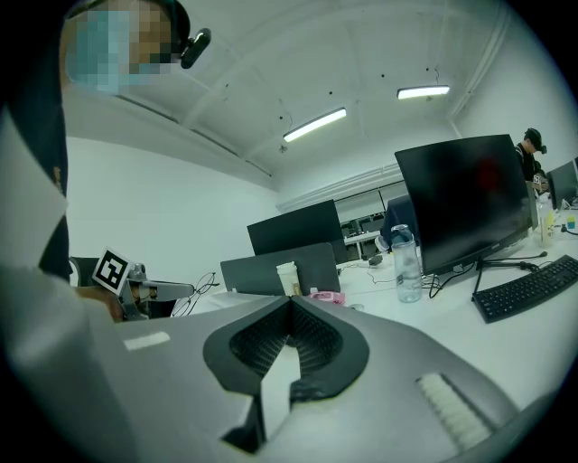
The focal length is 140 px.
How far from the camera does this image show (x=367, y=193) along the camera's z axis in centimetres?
323.6

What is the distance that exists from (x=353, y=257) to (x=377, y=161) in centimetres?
235.5

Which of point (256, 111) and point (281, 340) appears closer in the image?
point (281, 340)

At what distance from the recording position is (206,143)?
2.12 meters

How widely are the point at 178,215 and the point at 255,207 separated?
1614 mm

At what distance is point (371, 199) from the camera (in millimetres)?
3188

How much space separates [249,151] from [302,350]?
3499 millimetres

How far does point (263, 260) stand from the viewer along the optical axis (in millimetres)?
735

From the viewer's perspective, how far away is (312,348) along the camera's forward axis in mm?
73

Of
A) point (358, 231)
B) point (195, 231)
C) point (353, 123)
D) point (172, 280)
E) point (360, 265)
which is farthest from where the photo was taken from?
point (358, 231)

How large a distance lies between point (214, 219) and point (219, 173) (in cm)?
97.4

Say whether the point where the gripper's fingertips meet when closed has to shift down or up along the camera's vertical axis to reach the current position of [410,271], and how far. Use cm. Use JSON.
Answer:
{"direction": "down", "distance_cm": 8.2}

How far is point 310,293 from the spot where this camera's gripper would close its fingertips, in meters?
0.57

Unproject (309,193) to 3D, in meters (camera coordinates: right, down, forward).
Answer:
(0.445, -0.879, 3.276)

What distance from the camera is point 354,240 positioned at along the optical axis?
3.01 meters

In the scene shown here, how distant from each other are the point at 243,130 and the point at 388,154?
10.508ft

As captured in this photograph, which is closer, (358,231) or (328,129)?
(328,129)

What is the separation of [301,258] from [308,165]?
10.973 feet

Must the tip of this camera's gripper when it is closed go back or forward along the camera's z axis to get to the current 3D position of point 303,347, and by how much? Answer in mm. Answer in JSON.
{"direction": "back", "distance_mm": 25}

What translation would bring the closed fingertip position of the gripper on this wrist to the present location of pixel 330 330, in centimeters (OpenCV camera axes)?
(2.8, 0.1, -4.5)

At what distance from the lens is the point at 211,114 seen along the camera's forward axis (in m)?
1.85

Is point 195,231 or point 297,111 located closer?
point 195,231

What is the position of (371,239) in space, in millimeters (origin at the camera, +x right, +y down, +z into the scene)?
(1947, 254, 3018)

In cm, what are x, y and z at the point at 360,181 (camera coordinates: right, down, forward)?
(154.6, -105.5, 275.1)

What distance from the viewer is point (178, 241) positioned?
4.637 feet

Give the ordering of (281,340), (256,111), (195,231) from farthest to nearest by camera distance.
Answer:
(256,111)
(195,231)
(281,340)

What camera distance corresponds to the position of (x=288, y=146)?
10.028 feet
